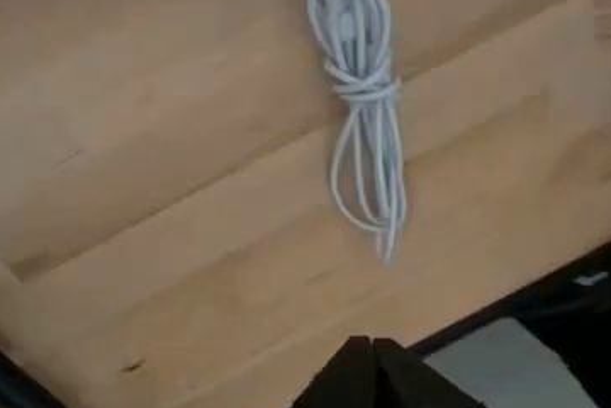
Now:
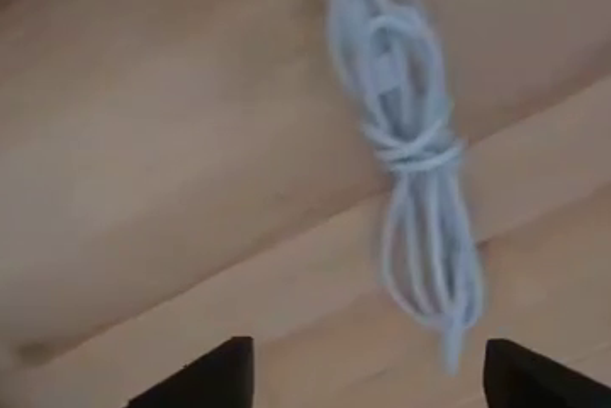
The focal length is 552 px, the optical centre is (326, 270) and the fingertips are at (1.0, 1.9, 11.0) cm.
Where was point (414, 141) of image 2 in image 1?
[367, 78]
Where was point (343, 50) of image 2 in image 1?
[318, 6]
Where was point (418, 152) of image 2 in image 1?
[369, 86]
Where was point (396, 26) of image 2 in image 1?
out of view
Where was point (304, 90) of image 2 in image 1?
[272, 39]
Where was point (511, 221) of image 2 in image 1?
[422, 147]
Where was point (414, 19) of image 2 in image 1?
out of view
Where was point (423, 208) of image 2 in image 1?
[368, 131]
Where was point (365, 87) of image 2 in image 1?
[332, 36]
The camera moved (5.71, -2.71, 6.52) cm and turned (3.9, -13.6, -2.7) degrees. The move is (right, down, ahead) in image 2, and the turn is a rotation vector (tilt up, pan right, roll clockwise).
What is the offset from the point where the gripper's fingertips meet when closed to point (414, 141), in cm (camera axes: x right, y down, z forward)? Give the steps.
Match in image 1: (367, 78)
Lens distortion: small
With the camera's turn undone = (367, 78) rotated by (-3.9, 13.6, 2.7) degrees = (510, 116)
Disparity in x = 510 - 414 = 96 px
Pixels from centre = 510 - 326 = 184 px
Depth = (focal length · move right - pixels from centre · move ahead) / disparity = (552 · 5.71 - 184 · 6.52) / 96 = (3151.92 - 1199.68) / 96 = 1952.24 / 96 = 20.3 cm
Right of the camera = (x - centre x) · depth / focal length = (414 - 326) · 20.3 / 552 = 3.2 cm
Down from the camera = (y - centre y) · depth / focal length = (141 - 270) · 20.3 / 552 = -4.7 cm
From the fingertips = (right, down, depth) - fingertips = (3.2, -4.7, 20.3) - (1.0, 1.9, 11.0) = (2.2, -6.6, 9.3) cm
Is that point where the fingertips would close? no
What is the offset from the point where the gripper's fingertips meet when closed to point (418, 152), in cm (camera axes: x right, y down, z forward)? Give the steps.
Match in image 1: (369, 86)
Lens distortion: small
With the camera's turn undone = (369, 86) rotated by (-3.9, 13.6, 2.7) degrees = (512, 124)
Disparity in x = 512 - 418 = 94 px
Pixels from centre = 512 - 326 = 186 px
Depth = (focal length · move right - pixels from centre · move ahead) / disparity = (552 · 5.71 - 186 · 6.52) / 94 = (3151.92 - 1212.72) / 94 = 1939.2 / 94 = 20.6 cm
Right of the camera = (x - centre x) · depth / focal length = (418 - 326) · 20.6 / 552 = 3.4 cm
Down from the camera = (y - centre y) · depth / focal length = (152 - 270) · 20.6 / 552 = -4.4 cm
From the fingertips = (right, down, depth) - fingertips = (3.4, -4.4, 20.6) - (1.0, 1.9, 11.0) = (2.4, -6.3, 9.6) cm
Is that point where the fingertips would close? no
